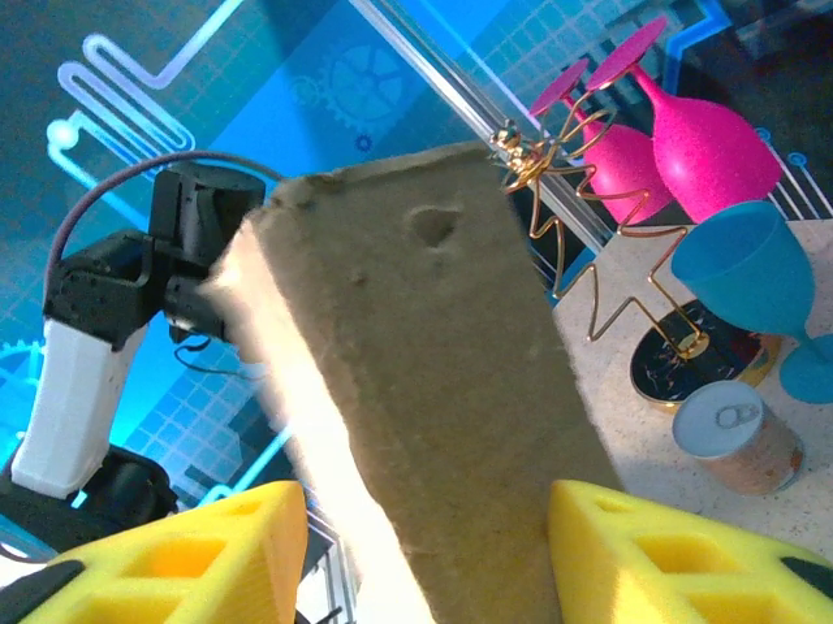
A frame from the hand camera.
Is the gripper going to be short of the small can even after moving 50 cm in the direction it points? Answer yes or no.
no
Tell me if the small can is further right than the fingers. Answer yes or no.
yes
